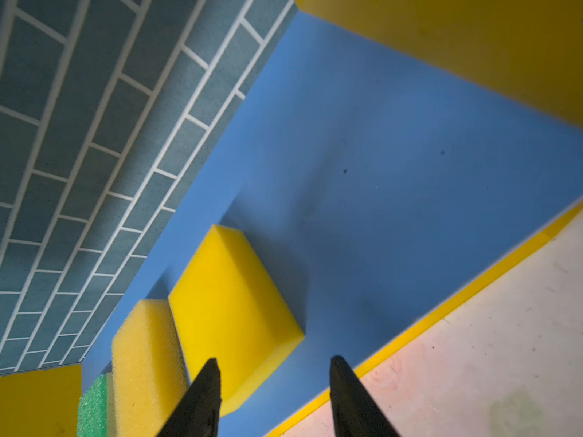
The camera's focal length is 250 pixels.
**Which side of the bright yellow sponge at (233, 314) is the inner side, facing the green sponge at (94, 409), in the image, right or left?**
left

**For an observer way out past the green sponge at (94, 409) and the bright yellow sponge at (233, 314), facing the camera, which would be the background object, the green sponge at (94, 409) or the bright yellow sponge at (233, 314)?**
the bright yellow sponge

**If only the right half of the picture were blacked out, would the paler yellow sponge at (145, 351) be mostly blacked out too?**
no

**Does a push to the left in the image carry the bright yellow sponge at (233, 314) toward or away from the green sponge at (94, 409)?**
toward

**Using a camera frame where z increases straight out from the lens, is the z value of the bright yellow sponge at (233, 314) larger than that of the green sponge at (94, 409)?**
no

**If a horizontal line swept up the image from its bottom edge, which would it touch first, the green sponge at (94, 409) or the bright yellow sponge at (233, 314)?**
the green sponge

